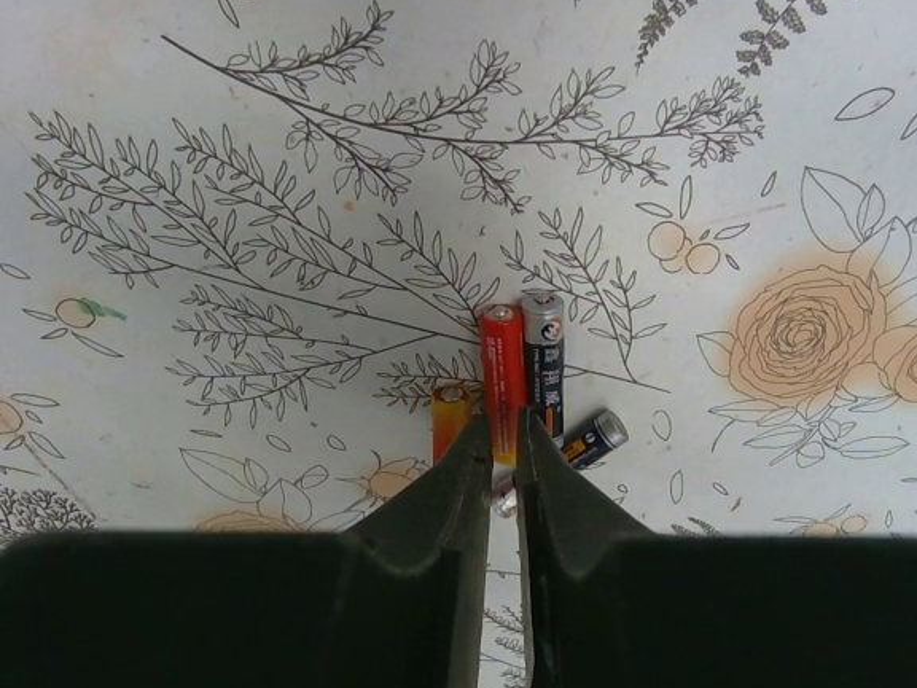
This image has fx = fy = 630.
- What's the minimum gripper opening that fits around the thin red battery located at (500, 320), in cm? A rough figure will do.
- 1 cm
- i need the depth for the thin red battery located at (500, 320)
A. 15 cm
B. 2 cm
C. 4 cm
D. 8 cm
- A
